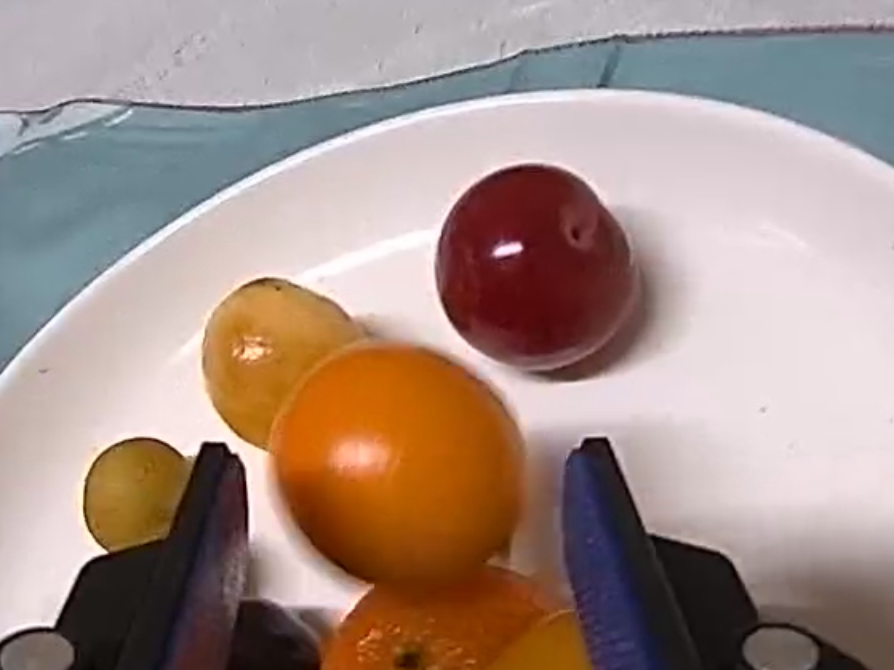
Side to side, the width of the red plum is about 3.9cm.
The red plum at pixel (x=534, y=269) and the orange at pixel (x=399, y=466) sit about 6.4cm from each other.
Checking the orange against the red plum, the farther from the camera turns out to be the red plum.
